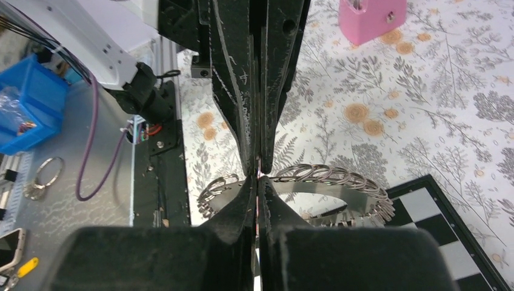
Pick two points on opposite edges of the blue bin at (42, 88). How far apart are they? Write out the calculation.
True span ≈ 25.6 cm
Edge pixels: (34, 54), (34, 146)
Apparent span = 146 - 54 = 92 px
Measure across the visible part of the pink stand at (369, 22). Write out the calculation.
True span ≈ 12.0 cm
Edge pixels: (339, 22), (403, 22)
Apparent span = 403 - 339 = 64 px
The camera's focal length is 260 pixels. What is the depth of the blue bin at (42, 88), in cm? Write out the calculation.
Depth = focal length × true span / apparent span = 260 × 25.6 / 92 = 72.3 cm
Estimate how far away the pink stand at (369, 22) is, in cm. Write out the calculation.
Depth = focal length × true span / apparent span = 260 × 12.0 / 64 = 48.8 cm
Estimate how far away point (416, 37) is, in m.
0.480
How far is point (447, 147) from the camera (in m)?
0.380
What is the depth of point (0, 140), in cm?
68.9
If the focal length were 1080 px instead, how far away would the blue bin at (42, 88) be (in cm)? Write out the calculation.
Depth = focal length × true span / apparent span = 1080 × 25.6 / 92 = 300.5 cm
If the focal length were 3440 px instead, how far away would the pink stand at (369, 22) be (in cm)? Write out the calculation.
Depth = focal length × true span / apparent span = 3440 × 12.0 / 64 = 645.0 cm
